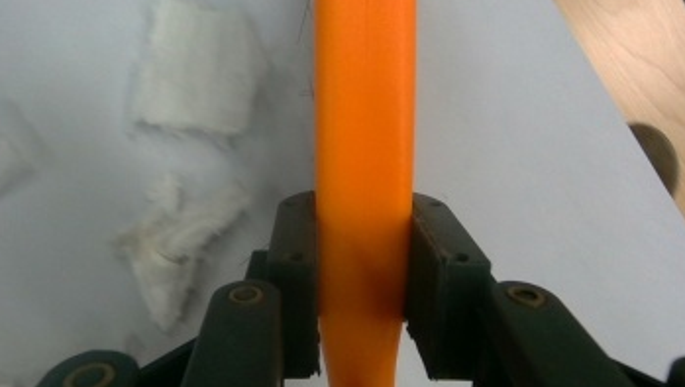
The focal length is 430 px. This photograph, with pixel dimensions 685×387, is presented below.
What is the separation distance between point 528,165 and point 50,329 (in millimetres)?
196

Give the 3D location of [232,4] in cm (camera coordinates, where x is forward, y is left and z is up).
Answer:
(16.0, 4.2, 7.1)

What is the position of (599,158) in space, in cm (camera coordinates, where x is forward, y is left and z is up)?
(20.3, -11.8, 1.6)

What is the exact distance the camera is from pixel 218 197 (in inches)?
6.02

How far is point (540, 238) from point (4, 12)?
0.222m

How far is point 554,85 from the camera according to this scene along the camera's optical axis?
19.8 centimetres

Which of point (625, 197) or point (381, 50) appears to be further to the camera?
point (625, 197)

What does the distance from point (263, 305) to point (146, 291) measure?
0.313 ft

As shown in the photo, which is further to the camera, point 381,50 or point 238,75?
point 238,75

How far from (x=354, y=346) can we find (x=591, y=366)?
51 mm

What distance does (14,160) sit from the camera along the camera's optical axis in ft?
0.444

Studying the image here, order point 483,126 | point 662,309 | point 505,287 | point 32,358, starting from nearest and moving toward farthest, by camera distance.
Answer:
point 505,287 → point 32,358 → point 483,126 → point 662,309

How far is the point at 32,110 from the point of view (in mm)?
138

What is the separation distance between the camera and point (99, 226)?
14.1cm

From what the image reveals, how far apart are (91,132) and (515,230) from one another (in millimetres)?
171

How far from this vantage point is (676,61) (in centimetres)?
25.0

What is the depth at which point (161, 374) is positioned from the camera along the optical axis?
0.209ft

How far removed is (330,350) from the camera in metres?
0.099

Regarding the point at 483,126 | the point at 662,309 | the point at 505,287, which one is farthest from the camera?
the point at 662,309

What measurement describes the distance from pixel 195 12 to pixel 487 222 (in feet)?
0.460

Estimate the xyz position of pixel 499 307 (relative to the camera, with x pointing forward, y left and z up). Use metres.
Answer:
(0.069, -0.025, -0.018)

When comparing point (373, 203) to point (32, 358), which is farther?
point (32, 358)

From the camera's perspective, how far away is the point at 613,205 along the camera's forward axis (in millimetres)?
203
